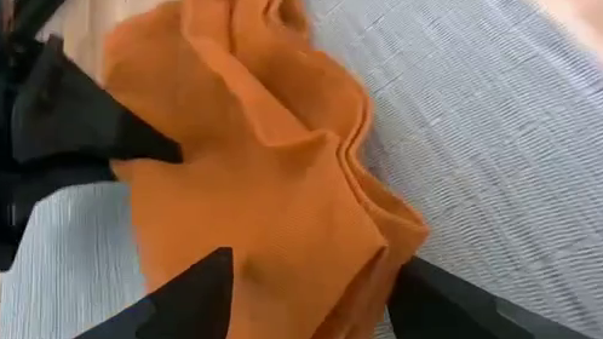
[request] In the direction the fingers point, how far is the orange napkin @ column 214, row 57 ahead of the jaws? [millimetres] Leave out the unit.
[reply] 88
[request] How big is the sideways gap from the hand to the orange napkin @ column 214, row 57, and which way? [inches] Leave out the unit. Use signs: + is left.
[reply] 1.4
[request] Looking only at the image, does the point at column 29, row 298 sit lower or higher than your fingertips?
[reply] lower
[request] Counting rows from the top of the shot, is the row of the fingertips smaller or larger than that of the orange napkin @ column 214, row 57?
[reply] larger
